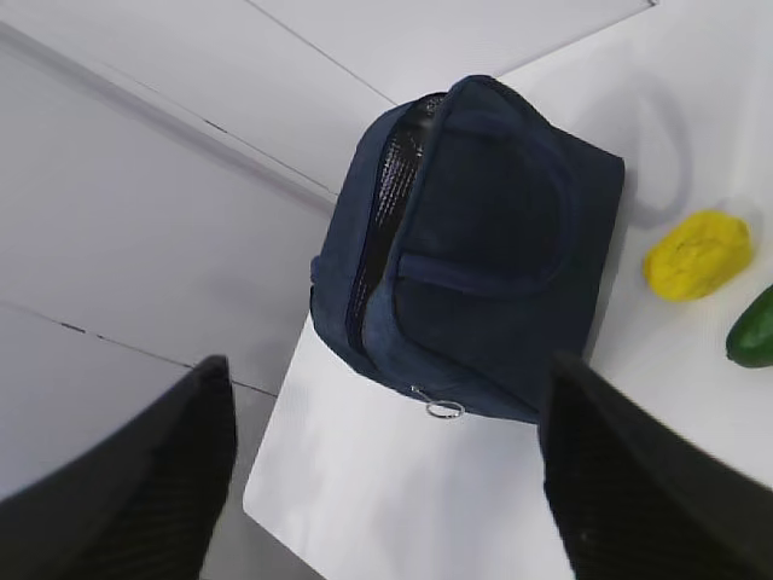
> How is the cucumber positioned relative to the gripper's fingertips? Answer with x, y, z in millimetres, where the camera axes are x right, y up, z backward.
[207, -15, -220]
